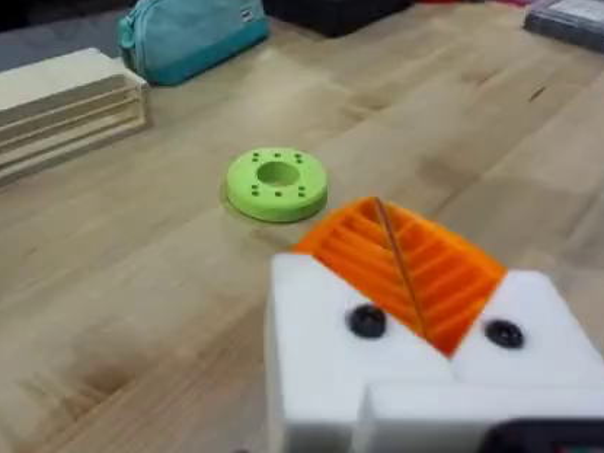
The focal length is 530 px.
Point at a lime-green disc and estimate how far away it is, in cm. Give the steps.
Location: (275, 176)
Opposite edges: (226, 184), (326, 184)
Size in the image = 326 - 226 = 100 px
Actual size ≈ 8.5 cm
Distance from the camera = focal length × actual size / size in the image = 530 × 8.5 / 100 = 45.0 cm
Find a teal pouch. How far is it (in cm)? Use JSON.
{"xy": [198, 21], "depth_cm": 64.3}
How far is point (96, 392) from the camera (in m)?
0.32
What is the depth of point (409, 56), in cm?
71.5
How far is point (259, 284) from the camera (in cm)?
38.6
